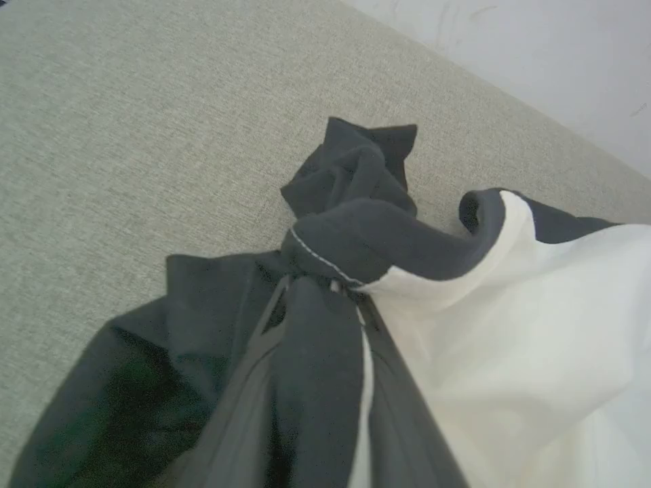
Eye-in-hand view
[INFO] distance camera to the spot at pixel (94, 77): 0.212 m
[INFO] distance camera to the spot at pixel (172, 228): 0.169 m
[INFO] distance camera to the spot at pixel (173, 45): 0.245 m
[INFO] distance camera to the spot at pixel (300, 104): 0.236 m
[INFO] distance camera to the spot at pixel (579, 59): 0.348 m
[INFO] distance camera to the spot at pixel (38, 234): 0.156 m
